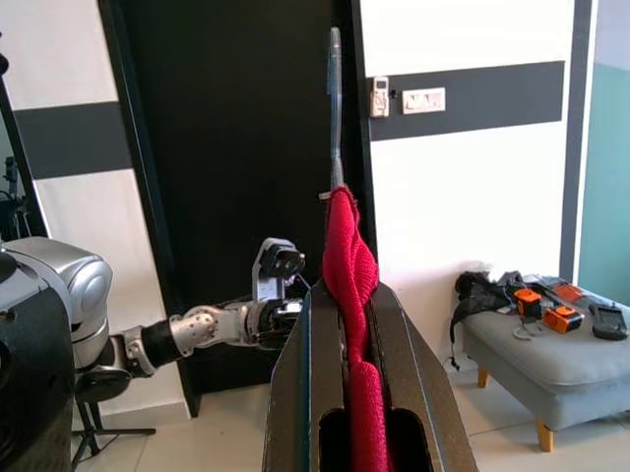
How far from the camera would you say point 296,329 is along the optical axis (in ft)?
0.259

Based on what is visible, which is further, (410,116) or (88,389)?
(410,116)

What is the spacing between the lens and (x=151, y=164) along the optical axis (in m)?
1.302

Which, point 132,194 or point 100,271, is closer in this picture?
point 100,271

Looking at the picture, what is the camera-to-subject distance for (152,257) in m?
1.367

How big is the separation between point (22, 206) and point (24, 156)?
0.150 meters

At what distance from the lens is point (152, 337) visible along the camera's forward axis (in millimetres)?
480

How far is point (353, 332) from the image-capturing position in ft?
0.253

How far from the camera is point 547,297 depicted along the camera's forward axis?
152.6cm

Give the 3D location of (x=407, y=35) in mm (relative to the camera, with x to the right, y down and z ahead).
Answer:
(305, -636, 1311)

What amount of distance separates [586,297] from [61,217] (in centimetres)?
189.7

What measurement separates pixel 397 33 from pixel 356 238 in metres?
1.392

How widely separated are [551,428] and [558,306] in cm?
41.4

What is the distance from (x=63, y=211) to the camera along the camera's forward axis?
1281mm

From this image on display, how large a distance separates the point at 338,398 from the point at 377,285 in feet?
0.098

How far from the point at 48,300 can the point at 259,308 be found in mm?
259

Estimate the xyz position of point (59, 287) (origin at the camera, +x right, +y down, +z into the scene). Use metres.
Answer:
(-0.190, 0.044, 0.298)

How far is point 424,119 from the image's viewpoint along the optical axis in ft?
4.620

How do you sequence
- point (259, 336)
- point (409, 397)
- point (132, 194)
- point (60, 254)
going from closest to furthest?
point (409, 397), point (60, 254), point (259, 336), point (132, 194)

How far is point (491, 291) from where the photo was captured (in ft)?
5.098

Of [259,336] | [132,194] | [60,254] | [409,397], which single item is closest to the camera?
[409,397]

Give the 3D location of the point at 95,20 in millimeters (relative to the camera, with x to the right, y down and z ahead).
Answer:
(-622, -597, 1141)

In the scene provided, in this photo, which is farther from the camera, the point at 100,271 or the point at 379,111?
the point at 379,111
